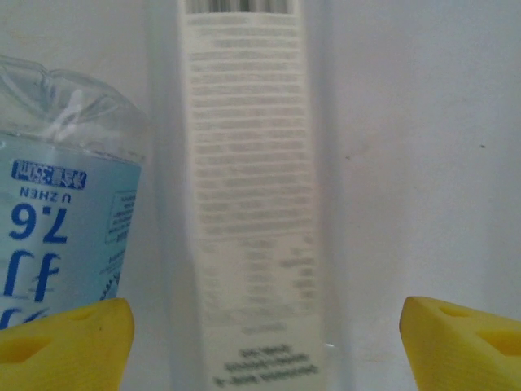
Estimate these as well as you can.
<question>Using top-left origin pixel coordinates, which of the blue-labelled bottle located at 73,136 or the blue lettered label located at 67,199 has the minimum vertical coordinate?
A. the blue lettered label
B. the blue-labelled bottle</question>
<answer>B</answer>
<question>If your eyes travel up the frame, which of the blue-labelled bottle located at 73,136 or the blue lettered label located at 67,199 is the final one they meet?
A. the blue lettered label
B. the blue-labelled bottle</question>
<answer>B</answer>
